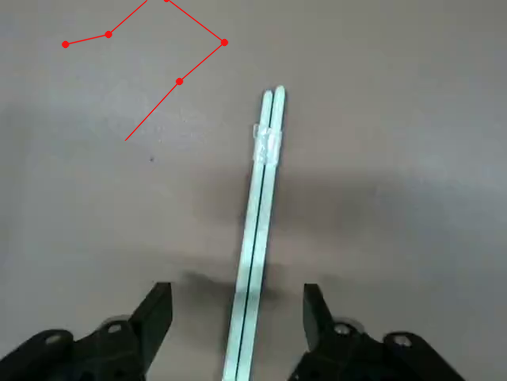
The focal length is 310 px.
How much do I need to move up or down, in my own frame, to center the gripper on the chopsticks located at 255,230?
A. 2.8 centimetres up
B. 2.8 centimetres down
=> A
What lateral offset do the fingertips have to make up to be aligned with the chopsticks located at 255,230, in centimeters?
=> 0.8 centimetres to the right
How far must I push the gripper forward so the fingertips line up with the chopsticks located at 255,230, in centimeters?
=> 2.1 centimetres
